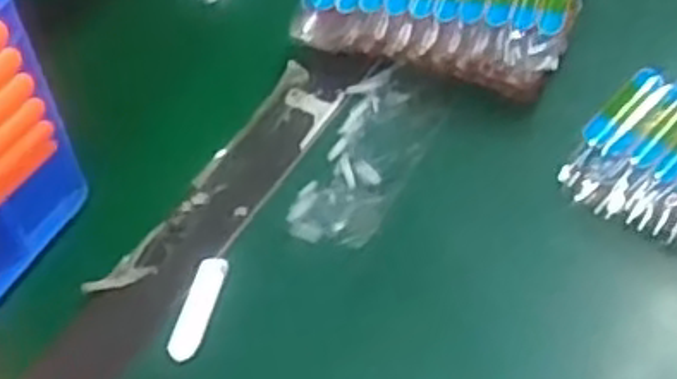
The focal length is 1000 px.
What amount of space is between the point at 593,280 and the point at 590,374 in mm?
50

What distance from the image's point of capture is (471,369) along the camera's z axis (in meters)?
0.485

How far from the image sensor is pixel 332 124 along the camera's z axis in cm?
59.0

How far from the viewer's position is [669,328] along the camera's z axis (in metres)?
0.474

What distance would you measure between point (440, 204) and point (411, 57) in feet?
0.320

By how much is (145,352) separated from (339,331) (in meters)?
0.095

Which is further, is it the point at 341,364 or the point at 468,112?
the point at 468,112

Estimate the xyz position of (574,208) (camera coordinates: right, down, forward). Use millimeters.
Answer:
(125, 10, 523)

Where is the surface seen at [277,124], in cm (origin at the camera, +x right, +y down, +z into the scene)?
(-3.6, -3.9, 60.0)

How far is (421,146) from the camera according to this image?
0.568 meters

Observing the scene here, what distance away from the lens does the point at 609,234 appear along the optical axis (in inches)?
19.97

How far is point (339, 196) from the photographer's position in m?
0.552

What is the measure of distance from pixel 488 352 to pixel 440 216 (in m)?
0.083

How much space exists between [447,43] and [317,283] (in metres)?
0.165

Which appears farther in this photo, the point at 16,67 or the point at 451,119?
the point at 451,119

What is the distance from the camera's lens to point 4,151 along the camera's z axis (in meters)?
0.493

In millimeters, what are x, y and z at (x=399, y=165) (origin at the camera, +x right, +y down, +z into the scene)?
(35, -14, 561)

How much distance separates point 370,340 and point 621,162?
16.4 cm

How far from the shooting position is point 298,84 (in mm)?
616

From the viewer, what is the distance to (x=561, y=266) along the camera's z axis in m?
0.508

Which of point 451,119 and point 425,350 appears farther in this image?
point 451,119
